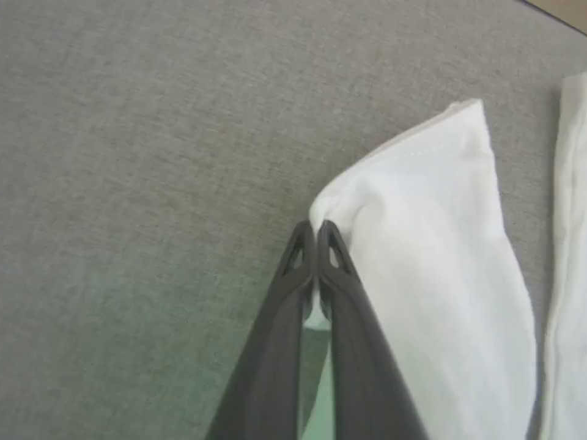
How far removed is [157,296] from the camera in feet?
0.382

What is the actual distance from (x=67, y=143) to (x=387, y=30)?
0.154 meters

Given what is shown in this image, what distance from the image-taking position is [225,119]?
129 millimetres

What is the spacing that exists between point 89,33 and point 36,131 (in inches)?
1.98

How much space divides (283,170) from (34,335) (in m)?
0.113

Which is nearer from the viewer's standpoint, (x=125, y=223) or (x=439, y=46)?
(x=125, y=223)

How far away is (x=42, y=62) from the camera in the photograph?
12.9 cm

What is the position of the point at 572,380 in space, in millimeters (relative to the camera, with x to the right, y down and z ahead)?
(130, 75, 131)

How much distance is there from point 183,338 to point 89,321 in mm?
36

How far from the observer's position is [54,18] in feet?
0.438

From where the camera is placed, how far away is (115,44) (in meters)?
0.132

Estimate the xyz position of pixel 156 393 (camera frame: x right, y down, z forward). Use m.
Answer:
(-0.050, 0.063, 0.112)

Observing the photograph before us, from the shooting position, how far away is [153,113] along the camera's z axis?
0.418ft

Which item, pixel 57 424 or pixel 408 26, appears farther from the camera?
pixel 408 26

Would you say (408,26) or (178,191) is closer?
(178,191)

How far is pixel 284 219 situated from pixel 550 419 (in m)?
0.151

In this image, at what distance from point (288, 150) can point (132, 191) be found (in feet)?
0.215

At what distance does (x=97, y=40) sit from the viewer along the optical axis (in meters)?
0.132

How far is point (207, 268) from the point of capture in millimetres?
119

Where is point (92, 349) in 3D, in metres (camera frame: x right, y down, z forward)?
(-0.075, 0.048, 0.113)

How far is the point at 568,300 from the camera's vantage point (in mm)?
134
